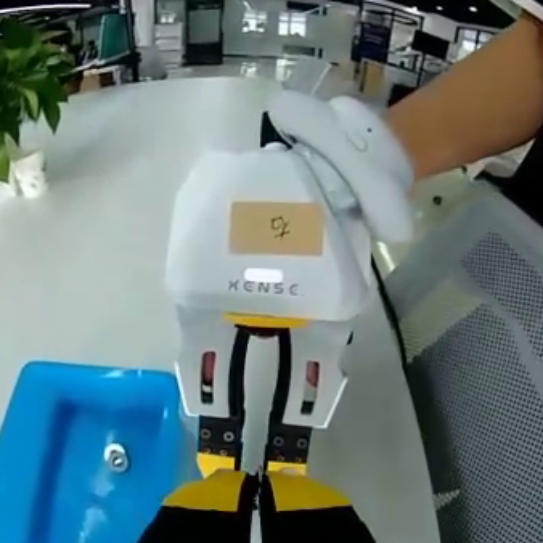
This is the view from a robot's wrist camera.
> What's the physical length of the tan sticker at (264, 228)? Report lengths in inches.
Looks like 1 in.
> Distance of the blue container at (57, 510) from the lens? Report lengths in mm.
Close to 183 mm.
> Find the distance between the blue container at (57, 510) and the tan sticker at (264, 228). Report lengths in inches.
Looks like 9 in.
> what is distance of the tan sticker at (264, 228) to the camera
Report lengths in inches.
4 in.
